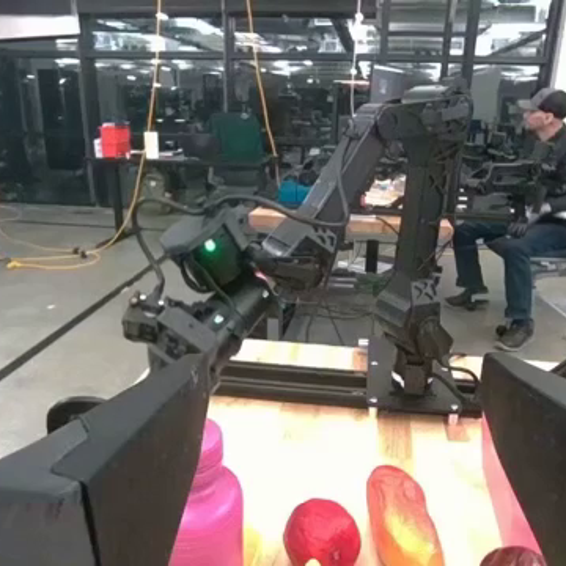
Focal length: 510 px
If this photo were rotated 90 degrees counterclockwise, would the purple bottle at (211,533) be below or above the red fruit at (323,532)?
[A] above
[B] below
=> B
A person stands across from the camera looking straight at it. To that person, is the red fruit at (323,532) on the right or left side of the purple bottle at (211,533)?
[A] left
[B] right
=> A
